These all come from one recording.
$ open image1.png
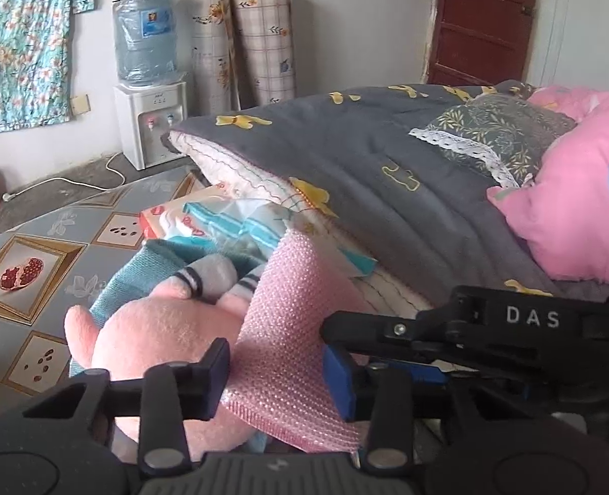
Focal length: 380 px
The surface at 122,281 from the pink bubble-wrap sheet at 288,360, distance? 10.7 cm
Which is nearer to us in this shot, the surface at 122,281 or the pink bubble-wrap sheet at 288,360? the pink bubble-wrap sheet at 288,360
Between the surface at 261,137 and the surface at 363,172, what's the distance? 14.3 cm
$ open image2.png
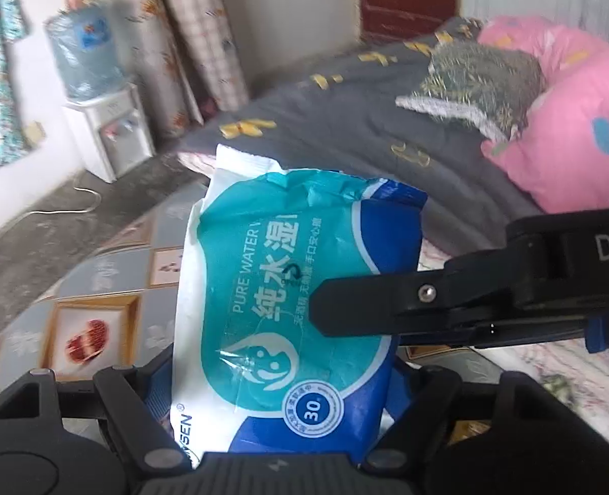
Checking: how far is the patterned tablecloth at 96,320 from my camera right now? 39.3 cm
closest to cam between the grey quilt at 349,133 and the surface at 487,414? the surface at 487,414
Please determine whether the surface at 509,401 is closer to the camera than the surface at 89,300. yes
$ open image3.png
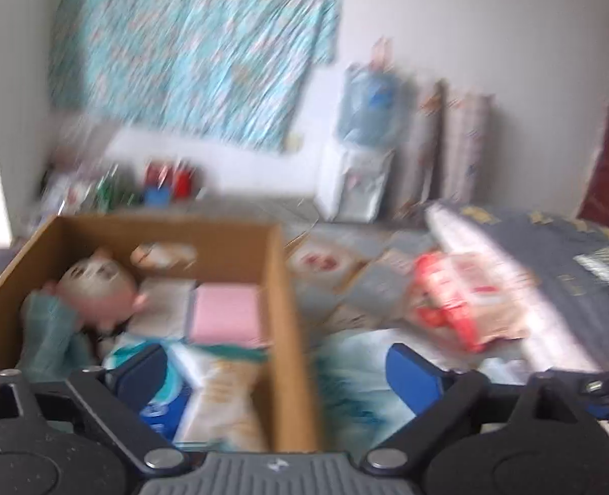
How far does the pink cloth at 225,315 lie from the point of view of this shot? 40.8 cm
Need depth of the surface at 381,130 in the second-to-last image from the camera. 56.3 cm
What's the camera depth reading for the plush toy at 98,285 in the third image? 33.5 cm
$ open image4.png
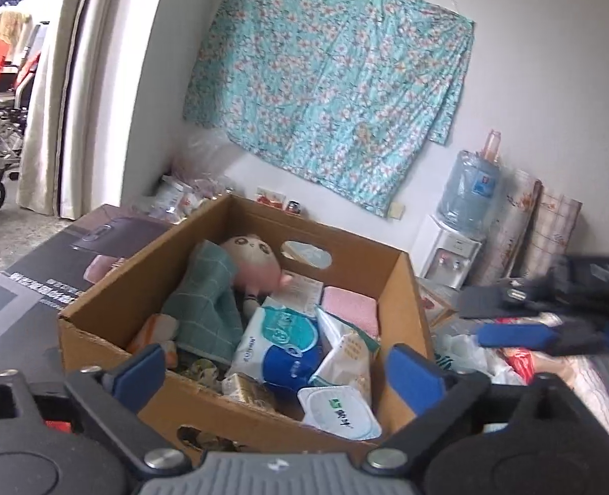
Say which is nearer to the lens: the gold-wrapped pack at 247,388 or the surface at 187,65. the gold-wrapped pack at 247,388
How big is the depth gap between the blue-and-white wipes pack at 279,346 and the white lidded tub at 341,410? 8.0 cm
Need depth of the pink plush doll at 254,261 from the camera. 49.5 cm
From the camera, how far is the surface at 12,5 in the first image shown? 90.8 cm
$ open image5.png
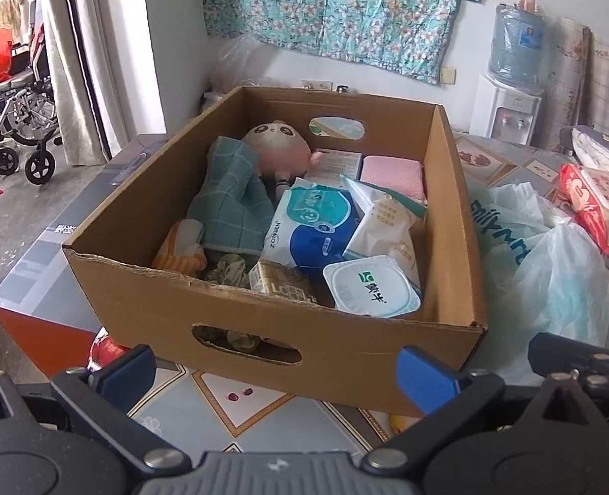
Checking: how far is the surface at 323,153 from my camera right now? 51.6 cm
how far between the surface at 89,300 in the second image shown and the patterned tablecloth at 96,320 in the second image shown 3.6 cm
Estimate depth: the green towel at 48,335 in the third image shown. 26.5 cm
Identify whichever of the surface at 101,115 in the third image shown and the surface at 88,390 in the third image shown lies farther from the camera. the surface at 101,115 in the third image shown
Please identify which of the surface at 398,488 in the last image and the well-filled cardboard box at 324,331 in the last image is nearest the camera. the surface at 398,488 in the last image
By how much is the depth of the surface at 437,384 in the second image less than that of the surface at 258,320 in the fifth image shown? 13.2 cm
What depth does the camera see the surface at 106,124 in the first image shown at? 148.8 cm
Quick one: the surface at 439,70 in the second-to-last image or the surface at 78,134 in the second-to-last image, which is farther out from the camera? the surface at 439,70 in the second-to-last image
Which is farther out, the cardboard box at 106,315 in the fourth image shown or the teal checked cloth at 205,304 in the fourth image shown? the teal checked cloth
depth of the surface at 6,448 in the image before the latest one 4.7 cm
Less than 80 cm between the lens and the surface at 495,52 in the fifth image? no
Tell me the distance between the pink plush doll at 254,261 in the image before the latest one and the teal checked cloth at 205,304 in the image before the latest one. 11.8 cm
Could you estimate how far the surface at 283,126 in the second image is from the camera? 54.7 cm
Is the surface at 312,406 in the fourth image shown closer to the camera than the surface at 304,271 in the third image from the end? yes
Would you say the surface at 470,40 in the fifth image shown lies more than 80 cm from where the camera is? yes
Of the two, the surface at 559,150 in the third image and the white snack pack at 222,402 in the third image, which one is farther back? the surface at 559,150 in the third image
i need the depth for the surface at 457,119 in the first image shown 55.7 cm
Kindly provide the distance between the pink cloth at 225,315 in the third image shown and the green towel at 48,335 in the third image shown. 19.5 cm
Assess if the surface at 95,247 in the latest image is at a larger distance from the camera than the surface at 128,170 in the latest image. no
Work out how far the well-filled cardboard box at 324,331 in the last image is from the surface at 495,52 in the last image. 177.9 cm
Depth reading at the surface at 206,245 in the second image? 12.8 cm
